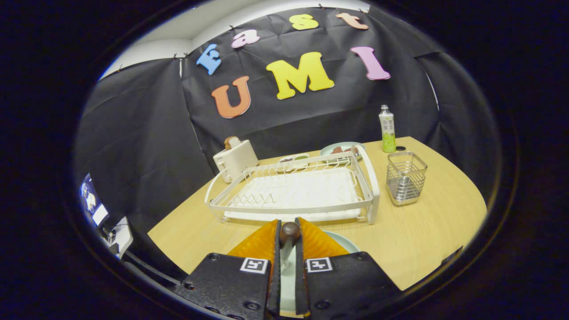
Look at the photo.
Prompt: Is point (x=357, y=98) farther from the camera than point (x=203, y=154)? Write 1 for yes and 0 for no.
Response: 0

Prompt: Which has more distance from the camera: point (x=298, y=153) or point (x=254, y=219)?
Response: Point (x=298, y=153).

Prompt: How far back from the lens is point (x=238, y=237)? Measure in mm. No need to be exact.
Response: 287 millimetres.

